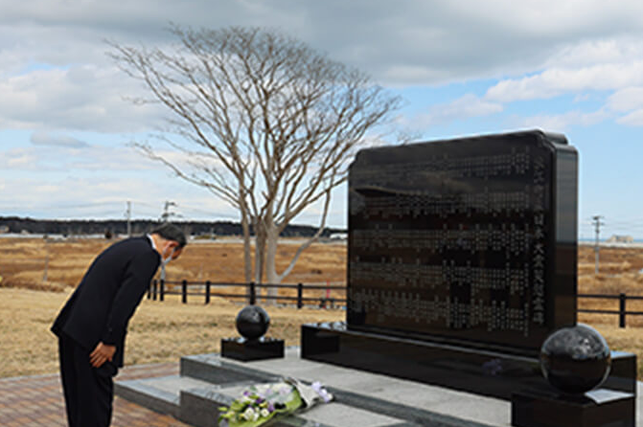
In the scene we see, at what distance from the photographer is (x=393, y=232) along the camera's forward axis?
31.5 ft

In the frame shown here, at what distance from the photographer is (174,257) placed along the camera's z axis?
6.80 m

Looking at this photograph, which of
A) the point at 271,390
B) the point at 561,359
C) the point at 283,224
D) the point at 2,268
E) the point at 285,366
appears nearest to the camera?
the point at 561,359

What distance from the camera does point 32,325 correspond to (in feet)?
60.5

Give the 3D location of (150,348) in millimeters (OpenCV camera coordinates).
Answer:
(-3114, 2490, 14404)

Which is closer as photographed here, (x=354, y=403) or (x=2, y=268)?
(x=354, y=403)

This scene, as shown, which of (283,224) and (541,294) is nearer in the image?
(541,294)

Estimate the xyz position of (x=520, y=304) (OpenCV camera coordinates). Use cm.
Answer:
(203, 93, 779)

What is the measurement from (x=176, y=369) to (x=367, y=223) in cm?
413

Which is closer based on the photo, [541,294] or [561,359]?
[561,359]

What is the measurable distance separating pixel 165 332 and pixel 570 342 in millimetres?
12222

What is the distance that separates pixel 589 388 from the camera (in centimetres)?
625

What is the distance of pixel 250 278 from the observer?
108 ft

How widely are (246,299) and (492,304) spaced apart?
22.9 meters

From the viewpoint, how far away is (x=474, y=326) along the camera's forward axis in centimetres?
828

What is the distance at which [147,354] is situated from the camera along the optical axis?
537 inches

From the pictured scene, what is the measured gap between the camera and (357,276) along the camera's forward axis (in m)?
10.1

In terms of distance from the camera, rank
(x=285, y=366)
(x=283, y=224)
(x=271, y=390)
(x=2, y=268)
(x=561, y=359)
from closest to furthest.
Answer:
(x=561, y=359) < (x=271, y=390) < (x=285, y=366) < (x=283, y=224) < (x=2, y=268)

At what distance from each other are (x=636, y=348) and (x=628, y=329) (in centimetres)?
486

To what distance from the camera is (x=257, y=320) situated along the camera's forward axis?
10146 millimetres

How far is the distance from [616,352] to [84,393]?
4.81 meters

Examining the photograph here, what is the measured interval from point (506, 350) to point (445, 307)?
3.47 feet

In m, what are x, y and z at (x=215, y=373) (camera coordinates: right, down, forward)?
(-1.34, 2.04, 9.95)
